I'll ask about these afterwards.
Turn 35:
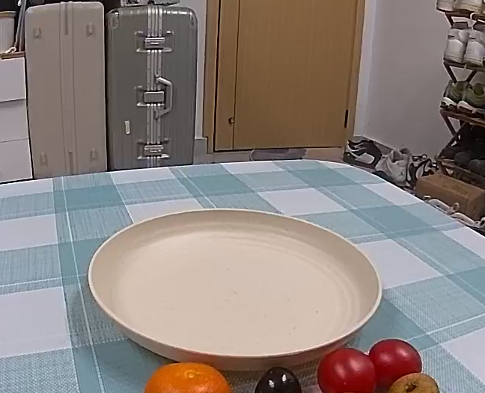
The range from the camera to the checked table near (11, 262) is 0.35 meters.
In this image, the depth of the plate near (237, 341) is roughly 0.27 meters.
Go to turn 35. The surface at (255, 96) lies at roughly 2.46 meters from the camera.
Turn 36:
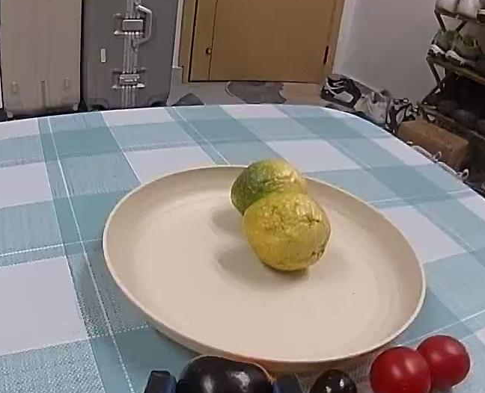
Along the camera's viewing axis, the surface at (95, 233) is 0.30 meters out.
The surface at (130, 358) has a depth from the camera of 0.22 meters.
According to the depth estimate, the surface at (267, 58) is 2.50 meters from the camera.
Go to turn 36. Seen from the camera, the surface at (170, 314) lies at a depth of 0.24 meters.
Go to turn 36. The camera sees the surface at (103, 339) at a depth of 0.22 meters.
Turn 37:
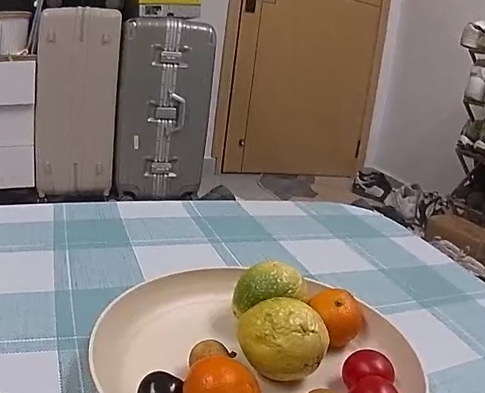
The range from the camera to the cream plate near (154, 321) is 0.29 meters.
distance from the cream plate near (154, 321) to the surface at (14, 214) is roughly 0.26 meters
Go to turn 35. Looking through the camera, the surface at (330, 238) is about 0.37 meters away.
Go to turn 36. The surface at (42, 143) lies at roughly 0.43 meters from the camera.
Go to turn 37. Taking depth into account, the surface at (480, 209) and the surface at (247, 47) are 1.34 meters apart.
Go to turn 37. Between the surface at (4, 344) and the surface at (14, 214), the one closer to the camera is the surface at (4, 344).
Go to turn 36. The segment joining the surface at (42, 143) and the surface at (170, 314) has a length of 0.27 meters.
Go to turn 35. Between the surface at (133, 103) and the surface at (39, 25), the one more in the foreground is the surface at (39, 25).
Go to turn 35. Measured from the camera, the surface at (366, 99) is 2.69 meters away.
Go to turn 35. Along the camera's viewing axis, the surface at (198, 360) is 0.22 meters out.
